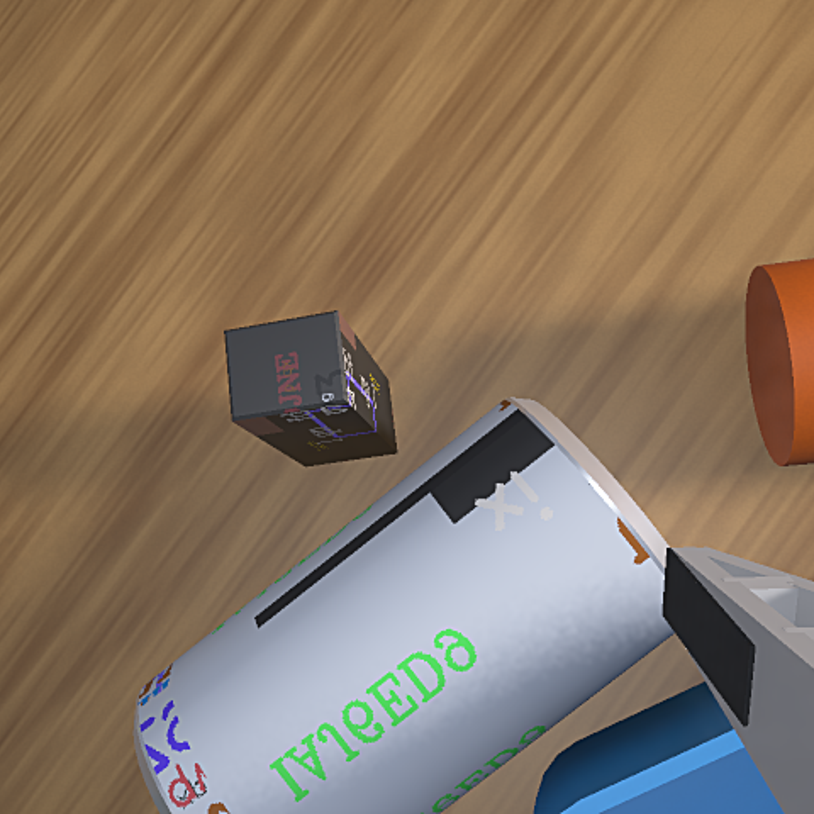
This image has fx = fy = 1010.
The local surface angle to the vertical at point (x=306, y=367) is 90°.
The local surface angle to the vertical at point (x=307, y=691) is 84°.
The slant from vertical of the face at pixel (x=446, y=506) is 58°.
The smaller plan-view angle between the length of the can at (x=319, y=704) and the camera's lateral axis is 38°.
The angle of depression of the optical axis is 75°.
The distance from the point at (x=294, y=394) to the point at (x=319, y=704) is 0.067 m.
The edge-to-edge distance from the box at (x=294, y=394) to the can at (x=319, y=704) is 0.014 m.
